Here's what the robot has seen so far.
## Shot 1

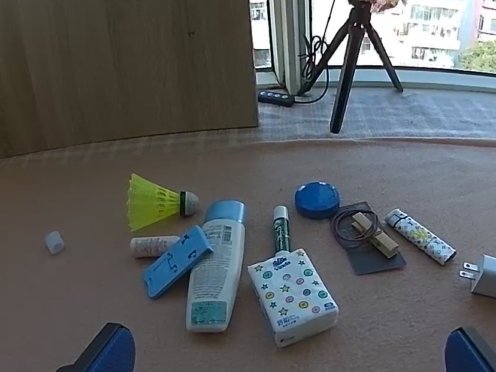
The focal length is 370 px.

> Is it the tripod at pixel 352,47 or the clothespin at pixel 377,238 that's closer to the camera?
Of the tripod at pixel 352,47 and the clothespin at pixel 377,238, the one in front from the camera's view is the clothespin.
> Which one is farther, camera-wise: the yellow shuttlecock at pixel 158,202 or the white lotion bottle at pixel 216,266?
Comparing the yellow shuttlecock at pixel 158,202 with the white lotion bottle at pixel 216,266, the object at greater depth is the yellow shuttlecock.
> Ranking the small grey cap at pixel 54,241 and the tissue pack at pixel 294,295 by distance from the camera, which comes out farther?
Depth comparison of the small grey cap at pixel 54,241 and the tissue pack at pixel 294,295: the farther is the small grey cap.
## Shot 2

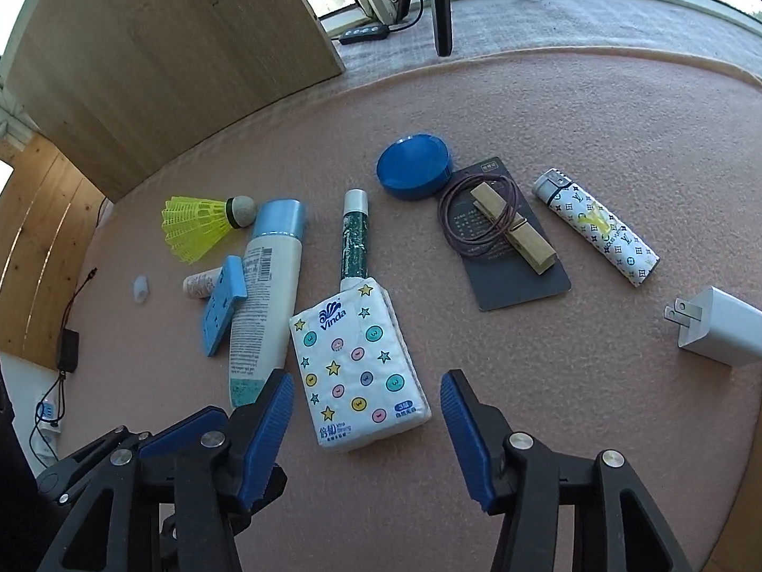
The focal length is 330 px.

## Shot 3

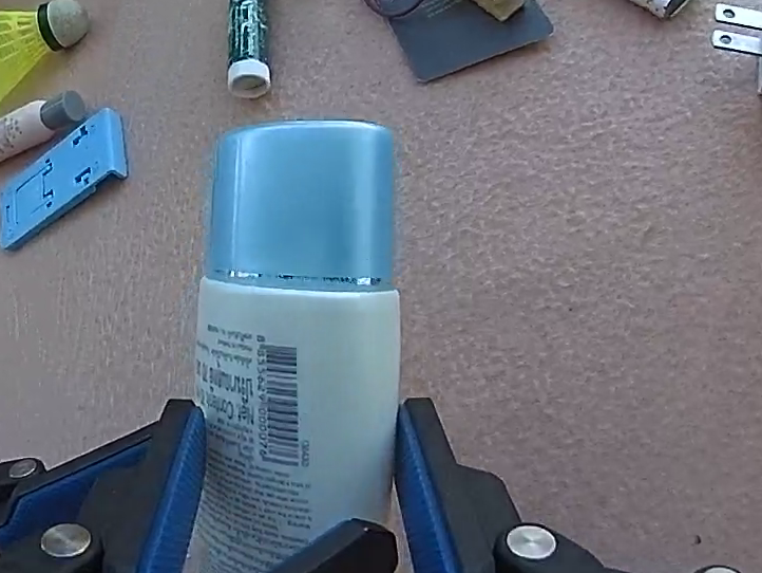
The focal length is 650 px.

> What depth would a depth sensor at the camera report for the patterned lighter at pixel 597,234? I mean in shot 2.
Along the camera's viewing axis, the patterned lighter at pixel 597,234 is 13.5 centimetres out.
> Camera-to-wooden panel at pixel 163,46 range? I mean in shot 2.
In camera coordinates, the wooden panel at pixel 163,46 has a depth of 25.4 centimetres.
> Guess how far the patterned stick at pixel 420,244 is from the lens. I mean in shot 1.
The patterned stick at pixel 420,244 appears at a camera distance of 35.7 centimetres.
